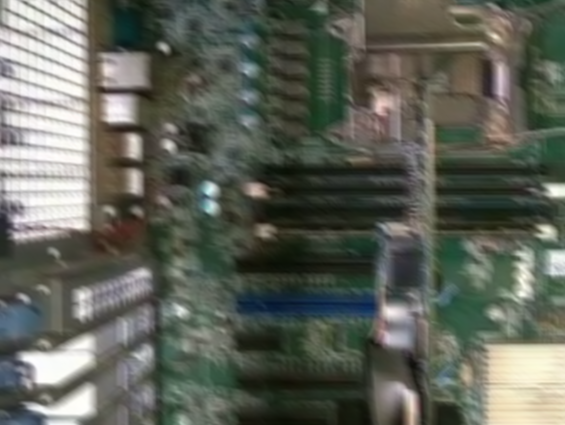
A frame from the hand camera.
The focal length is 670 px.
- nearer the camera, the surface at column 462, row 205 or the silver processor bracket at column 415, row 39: the silver processor bracket at column 415, row 39
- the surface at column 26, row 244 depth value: 0.270 metres
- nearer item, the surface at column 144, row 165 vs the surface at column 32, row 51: the surface at column 32, row 51
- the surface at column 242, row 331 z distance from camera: 0.354 metres
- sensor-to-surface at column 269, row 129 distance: 0.349 metres
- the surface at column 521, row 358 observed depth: 0.328 metres
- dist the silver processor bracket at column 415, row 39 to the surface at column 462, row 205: 0.215 metres
